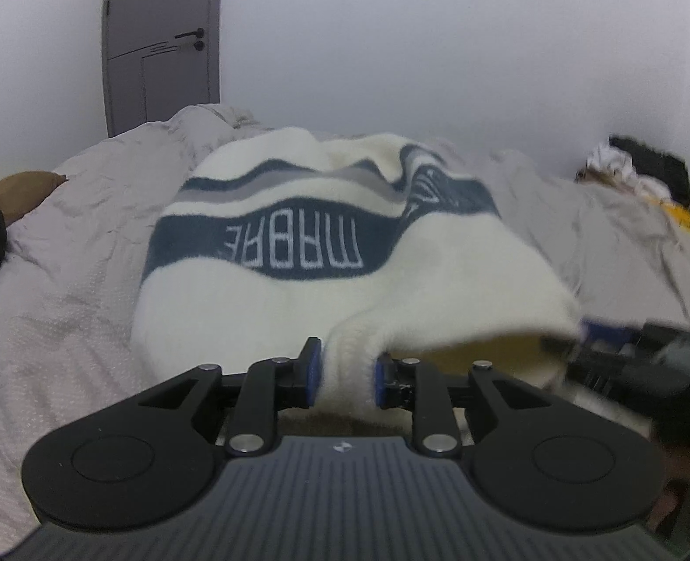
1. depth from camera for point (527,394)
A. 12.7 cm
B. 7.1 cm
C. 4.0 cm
B
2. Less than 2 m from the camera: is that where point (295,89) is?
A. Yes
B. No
A
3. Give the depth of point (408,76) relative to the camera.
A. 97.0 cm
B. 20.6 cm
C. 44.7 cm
A
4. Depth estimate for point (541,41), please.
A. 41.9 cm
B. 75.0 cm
B
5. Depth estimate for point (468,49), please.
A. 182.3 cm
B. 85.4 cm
B
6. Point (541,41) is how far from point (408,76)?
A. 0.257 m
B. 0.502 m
B
